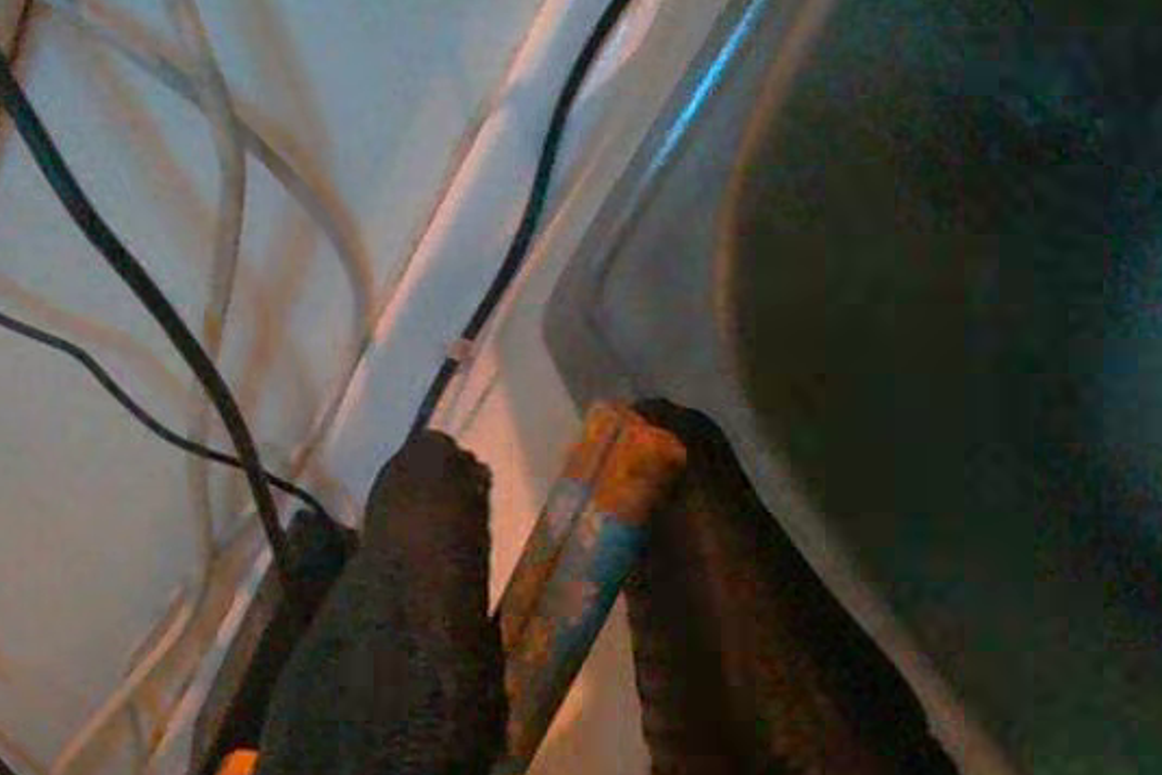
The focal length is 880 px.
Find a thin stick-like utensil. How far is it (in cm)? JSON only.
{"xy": [576, 541], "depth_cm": 8.6}
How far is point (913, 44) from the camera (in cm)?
23.3
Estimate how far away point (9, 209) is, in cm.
30.7
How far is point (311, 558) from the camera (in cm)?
35.5
